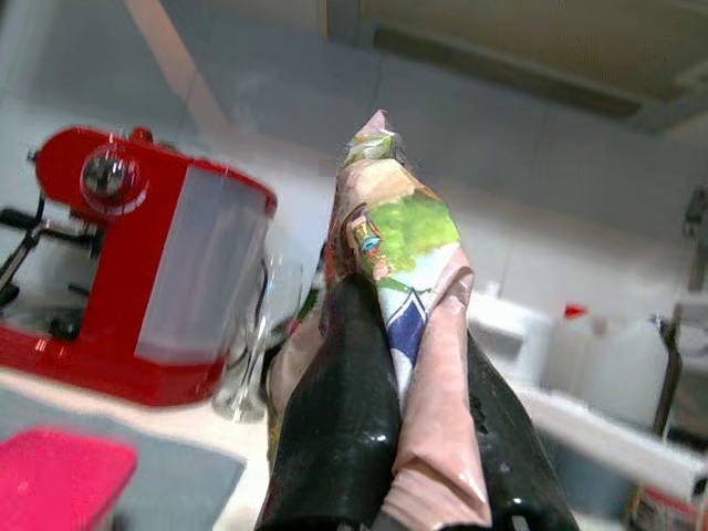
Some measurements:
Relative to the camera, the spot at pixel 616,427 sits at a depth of 0.350 metres.
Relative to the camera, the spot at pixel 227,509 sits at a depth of 0.323 metres.
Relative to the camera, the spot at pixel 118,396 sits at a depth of 0.465 metres.
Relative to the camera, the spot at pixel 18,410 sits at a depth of 0.388 metres.
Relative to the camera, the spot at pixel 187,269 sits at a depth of 0.483 metres.
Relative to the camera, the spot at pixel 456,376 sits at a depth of 0.059 metres.
